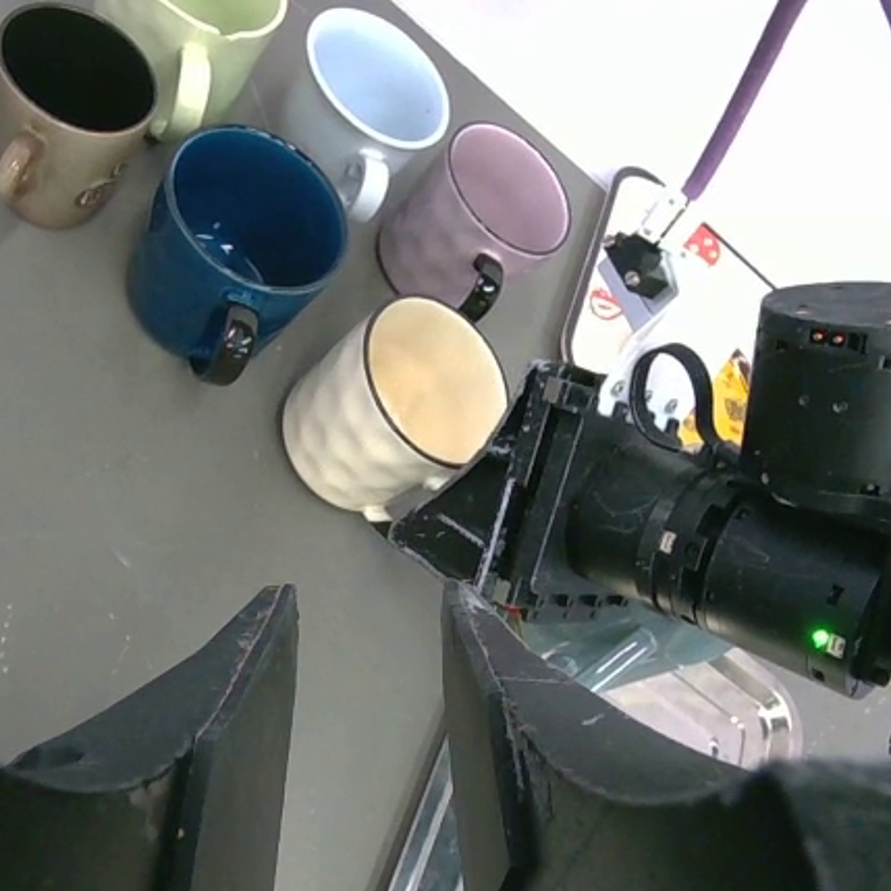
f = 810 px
<question>For an arm entering from the right edge of the camera's view, which of the blue mug at (241, 244) or the cream mug at (403, 399) is first in line?</question>
<answer>the cream mug</answer>
<question>If this photo were mirrored by mistake, on which side of the blue mug at (241, 244) would the cream mug at (403, 399) appear, left or right?</question>
<answer>left</answer>
